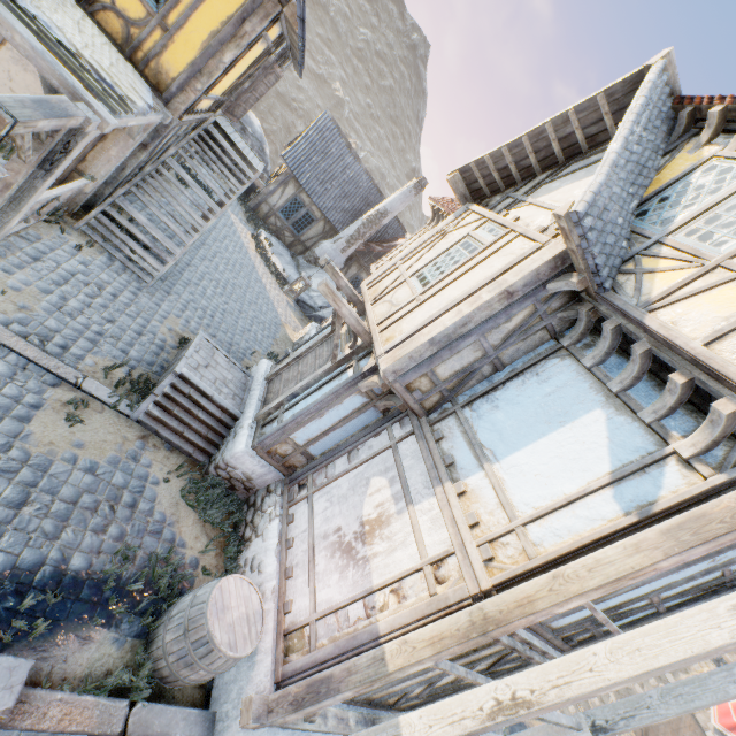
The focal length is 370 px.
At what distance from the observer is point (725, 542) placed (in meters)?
3.09

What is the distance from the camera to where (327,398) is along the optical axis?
21.0ft

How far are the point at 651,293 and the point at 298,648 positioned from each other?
622cm

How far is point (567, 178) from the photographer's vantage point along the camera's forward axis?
6.59 metres

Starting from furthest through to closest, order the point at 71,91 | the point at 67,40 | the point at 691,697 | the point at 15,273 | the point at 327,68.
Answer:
the point at 327,68, the point at 15,273, the point at 67,40, the point at 71,91, the point at 691,697

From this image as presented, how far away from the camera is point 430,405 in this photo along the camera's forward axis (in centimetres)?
596

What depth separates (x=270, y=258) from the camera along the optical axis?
16.8 metres

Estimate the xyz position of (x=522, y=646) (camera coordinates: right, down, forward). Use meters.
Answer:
(1.89, 3.40, 4.49)

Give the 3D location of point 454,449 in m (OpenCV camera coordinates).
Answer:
(1.25, 1.17, 5.31)

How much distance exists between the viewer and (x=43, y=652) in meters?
3.82

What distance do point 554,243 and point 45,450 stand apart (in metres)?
7.42

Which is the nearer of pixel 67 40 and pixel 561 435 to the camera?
pixel 561 435

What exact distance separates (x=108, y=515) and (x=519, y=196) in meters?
8.79

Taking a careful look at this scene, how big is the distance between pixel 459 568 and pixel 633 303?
3720 millimetres

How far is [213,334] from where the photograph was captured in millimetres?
9820

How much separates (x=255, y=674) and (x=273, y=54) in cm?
1345

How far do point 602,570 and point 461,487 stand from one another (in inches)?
69.4

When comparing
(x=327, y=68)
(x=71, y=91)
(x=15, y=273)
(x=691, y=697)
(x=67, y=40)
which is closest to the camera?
(x=691, y=697)

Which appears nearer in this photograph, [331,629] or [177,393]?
[331,629]

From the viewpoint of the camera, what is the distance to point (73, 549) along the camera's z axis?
14.9 feet

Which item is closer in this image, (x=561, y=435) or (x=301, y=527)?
(x=561, y=435)

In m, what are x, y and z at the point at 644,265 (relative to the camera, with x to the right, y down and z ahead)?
(3.47, -1.29, 4.62)

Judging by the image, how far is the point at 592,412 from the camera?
4.46 meters
